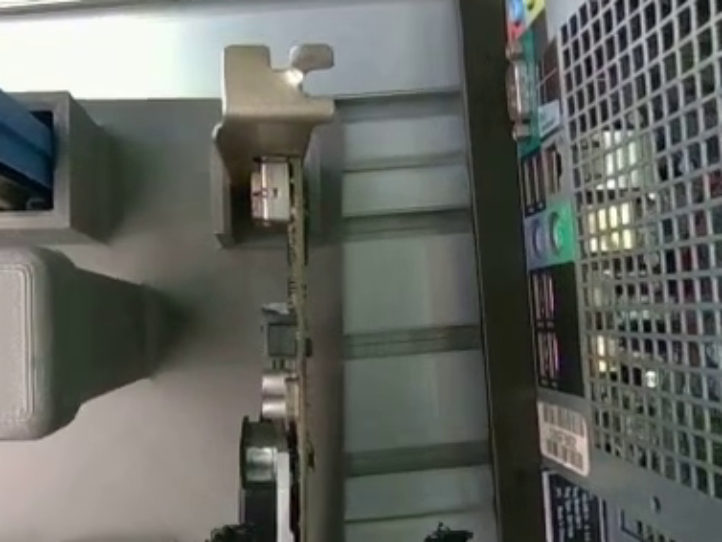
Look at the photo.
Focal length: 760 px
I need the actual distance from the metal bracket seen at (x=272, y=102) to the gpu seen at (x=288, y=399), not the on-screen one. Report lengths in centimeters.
approx. 7.0 cm
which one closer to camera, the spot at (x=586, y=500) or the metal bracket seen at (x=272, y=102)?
the metal bracket seen at (x=272, y=102)
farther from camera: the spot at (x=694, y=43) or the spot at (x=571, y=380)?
the spot at (x=571, y=380)
